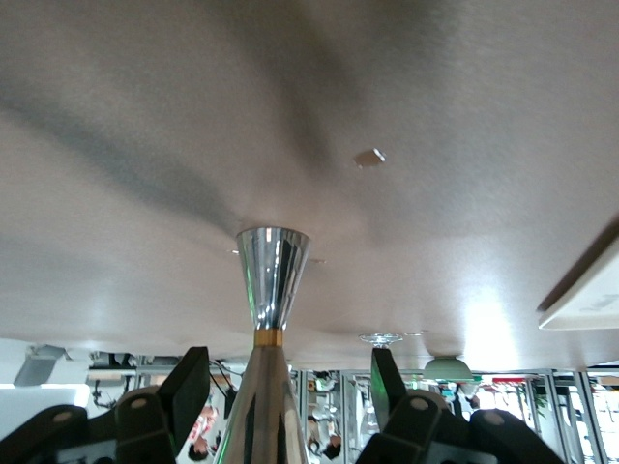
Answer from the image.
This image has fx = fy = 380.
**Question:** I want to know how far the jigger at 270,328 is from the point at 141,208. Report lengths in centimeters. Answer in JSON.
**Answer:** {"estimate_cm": 8.3}

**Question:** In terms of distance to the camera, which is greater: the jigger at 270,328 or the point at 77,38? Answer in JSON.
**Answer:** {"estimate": "jigger at 270,328"}

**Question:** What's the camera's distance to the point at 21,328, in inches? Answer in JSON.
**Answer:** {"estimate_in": 21.5}

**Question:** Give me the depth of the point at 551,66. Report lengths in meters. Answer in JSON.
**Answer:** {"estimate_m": 0.093}

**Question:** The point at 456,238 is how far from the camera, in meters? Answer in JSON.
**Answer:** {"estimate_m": 0.201}

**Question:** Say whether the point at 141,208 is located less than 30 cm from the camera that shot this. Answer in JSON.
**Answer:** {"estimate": true}

